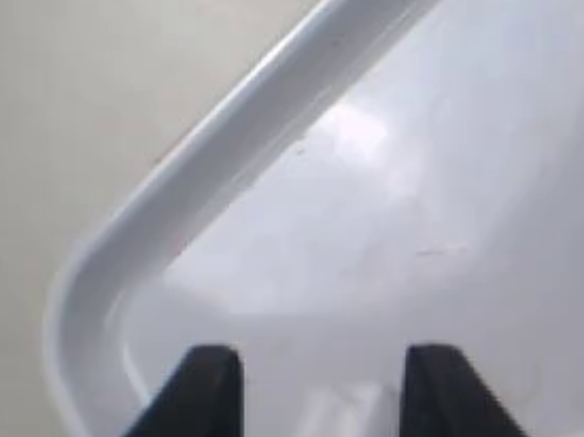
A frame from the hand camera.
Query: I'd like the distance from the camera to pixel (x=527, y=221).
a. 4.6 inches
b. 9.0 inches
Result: b.
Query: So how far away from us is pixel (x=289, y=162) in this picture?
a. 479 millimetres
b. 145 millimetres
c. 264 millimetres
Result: c.
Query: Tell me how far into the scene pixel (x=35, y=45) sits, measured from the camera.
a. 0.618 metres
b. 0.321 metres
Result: b.
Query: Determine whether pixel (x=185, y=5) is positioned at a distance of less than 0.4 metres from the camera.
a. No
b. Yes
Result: b.
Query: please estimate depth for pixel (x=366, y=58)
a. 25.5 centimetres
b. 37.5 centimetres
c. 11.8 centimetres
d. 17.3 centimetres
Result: a.
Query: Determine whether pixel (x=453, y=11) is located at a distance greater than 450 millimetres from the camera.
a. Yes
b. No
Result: b.
